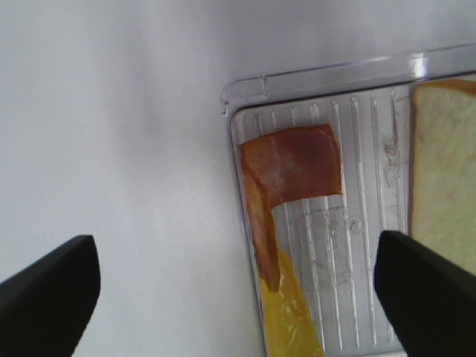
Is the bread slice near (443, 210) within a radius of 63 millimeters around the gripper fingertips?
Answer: no
